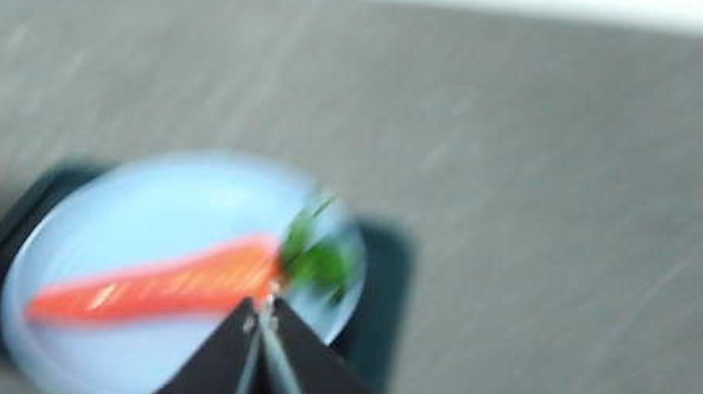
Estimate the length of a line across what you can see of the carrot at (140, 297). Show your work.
True size ≈ 13.2 cm
Edges: (43, 322), (277, 263)
Size in the image = √((277 - 43)² + (322 - 263)²) = 241 px
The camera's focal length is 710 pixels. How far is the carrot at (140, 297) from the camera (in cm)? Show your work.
Depth = focal length · true size / size in the image = 710 · 13.2 / 241 = 38.9 cm
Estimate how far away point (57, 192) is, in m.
0.499
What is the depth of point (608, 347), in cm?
40.2
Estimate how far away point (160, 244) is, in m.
0.451
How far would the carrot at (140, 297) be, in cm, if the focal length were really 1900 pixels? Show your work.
Depth = focal length · true size / size in the image = 1900 · 13.2 / 241 = 104.1 cm
